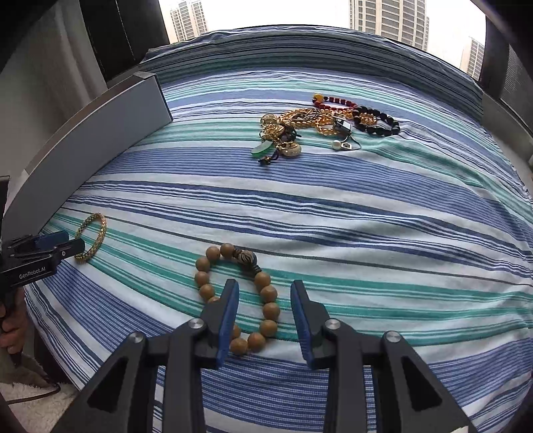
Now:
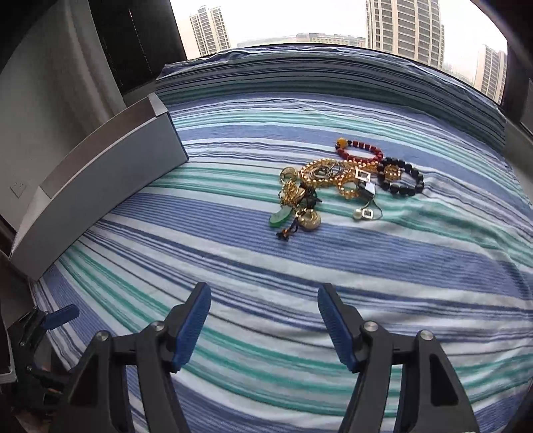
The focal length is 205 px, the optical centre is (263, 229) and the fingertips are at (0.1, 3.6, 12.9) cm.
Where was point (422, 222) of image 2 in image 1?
[402, 155]
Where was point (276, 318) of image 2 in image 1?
[263, 231]
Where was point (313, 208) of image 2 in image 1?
[293, 141]
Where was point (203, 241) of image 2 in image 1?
[187, 177]
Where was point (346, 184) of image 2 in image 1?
[324, 126]
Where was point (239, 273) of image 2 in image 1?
[222, 196]
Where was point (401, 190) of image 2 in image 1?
[377, 130]
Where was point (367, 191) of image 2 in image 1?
[344, 127]
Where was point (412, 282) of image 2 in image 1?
[401, 201]
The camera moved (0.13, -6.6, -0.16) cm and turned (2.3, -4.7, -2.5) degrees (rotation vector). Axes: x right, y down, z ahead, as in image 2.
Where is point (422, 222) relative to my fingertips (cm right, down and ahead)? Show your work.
Match in image 1: (402, 155)
Lens distortion: too large to triangulate
Estimated depth ≈ 18.4 cm
Right of the camera ≈ 18.4 cm
Down from the camera ≈ -0.8 cm
Offset = (right, down, depth) − fingertips = (18.4, -0.8, 18.4) − (0.1, 3.6, 12.9) = (18.3, -4.4, 5.5) cm
Between the fingers? no
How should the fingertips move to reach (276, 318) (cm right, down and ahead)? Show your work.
Match in image 1: (263, 231)
Lens distortion: too large to triangulate
Estimated depth ≈ 16.1 cm
Right of the camera ≈ 1.1 cm
Down from the camera ≈ 7.4 cm
Offset = (right, down, depth) − fingertips = (1.1, 7.4, 16.1) − (0.1, 3.6, 12.9) = (1.0, 3.8, 3.2) cm
Between the fingers? no
